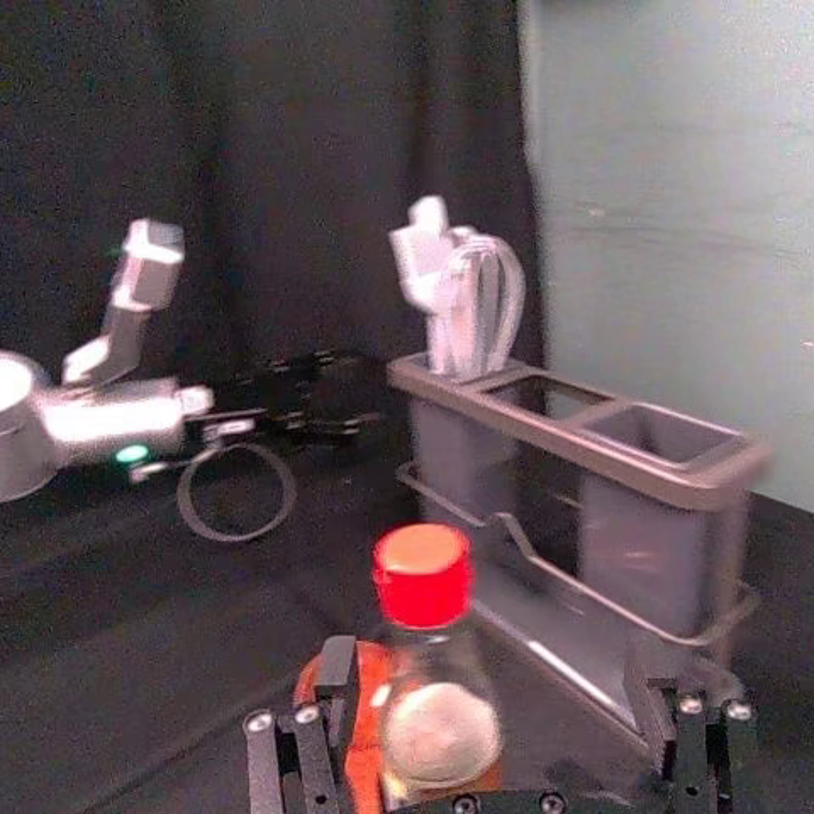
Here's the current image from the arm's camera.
the red cap how wide
(A) 0.4 centimeters
(B) 3.2 centimeters
(C) 0.8 centimeters
(D) 1.6 centimeters
Answer:
(B)
Estimate depth: the red cap.
(A) 21.2 centimeters
(B) 45.9 centimeters
Answer:
(A)
